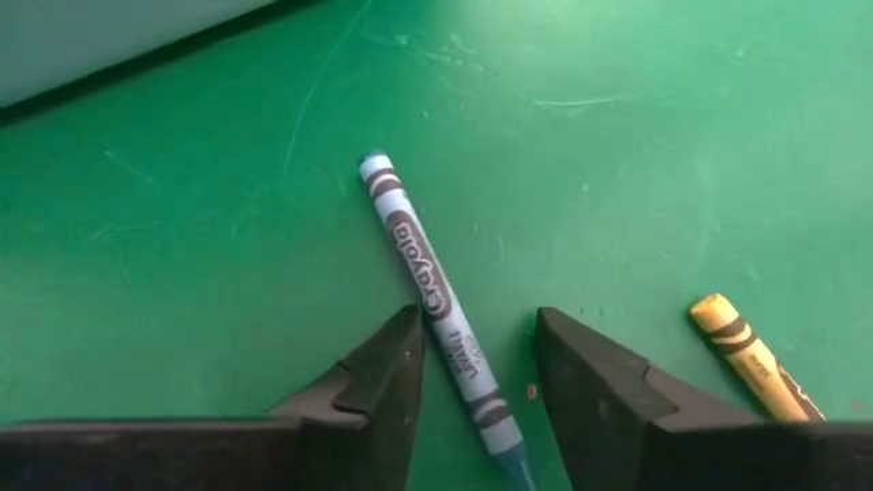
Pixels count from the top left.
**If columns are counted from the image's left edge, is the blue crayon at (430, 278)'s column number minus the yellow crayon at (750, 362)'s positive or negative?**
negative

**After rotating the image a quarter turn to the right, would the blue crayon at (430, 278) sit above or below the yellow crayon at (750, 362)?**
above

